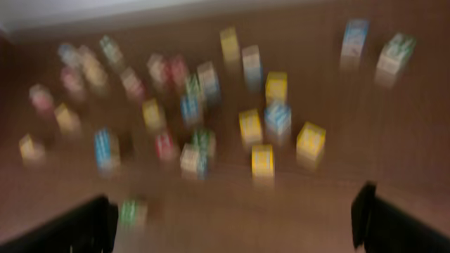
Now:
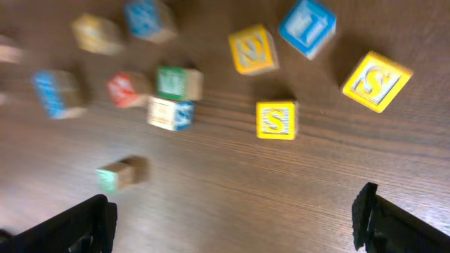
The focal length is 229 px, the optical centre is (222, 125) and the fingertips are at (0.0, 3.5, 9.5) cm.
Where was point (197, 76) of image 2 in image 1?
[214, 141]
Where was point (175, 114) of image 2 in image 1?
[199, 161]
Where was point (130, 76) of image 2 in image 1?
[170, 137]
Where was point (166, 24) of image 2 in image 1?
[201, 113]
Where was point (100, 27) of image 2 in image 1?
[158, 110]
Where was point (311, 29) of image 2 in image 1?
[280, 117]
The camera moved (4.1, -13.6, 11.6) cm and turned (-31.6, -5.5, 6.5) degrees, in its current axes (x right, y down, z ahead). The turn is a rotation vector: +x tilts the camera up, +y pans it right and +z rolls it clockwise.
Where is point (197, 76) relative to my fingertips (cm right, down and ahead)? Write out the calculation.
Match in image 1: (214, 141)
Lens distortion: small
Corrected for the turn = (214, 141) rotated by (31.6, 5.5, -6.5) degrees = (231, 5)
Parallax in y = 5 - 76 = -71 px
Pixels from centre = 5 - 125 = -120 px
Depth = (focal length × move down - pixels from centre × move ahead) / parallax = (229 × (-13.6) - (-120) × 11.6) / (-71) = (-3114.4 - (-1392)) / (-71) = -1722.4 / (-71) = 24.3 cm
Right of the camera = (x - centre x) × depth / focal length = (197 - 222) × 24.3 / 229 = -2.7 cm
Down from the camera = (y - centre y) × depth / focal length = (76 - 125) × 24.3 / 229 = -5.2 cm
From the fingertips = (right, down, depth) - fingertips = (-2.7, -5.2, 24.3) - (0.0, 3.5, 9.5) = (-2.7, -8.7, 14.8) cm
Between the fingers? no
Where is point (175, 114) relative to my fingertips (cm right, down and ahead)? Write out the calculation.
Match in image 1: (199, 161)
Lens distortion: small
Corrected for the turn = (199, 161) rotated by (31.6, 5.5, -6.5) degrees = (218, 31)
Parallax in y = 31 - 114 = -83 px
Pixels from centre = 31 - 125 = -94 px
Depth = (focal length × move down - pixels from centre × move ahead) / parallax = (229 × (-13.6) - (-94) × 11.6) / (-83) = (-3114.4 - (-1090.4)) / (-83) = -2024 / (-83) = 24.4 cm
Right of the camera = (x - centre x) × depth / focal length = (175 - 222) × 24.4 / 229 = -5.0 cm
Down from the camera = (y - centre y) × depth / focal length = (114 - 125) × 24.4 / 229 = -1.2 cm
From the fingertips = (right, down, depth) - fingertips = (-5.0, -1.2, 24.4) - (0.0, 3.5, 9.5) = (-5.0, -4.7, 14.9) cm
Between the fingers? no
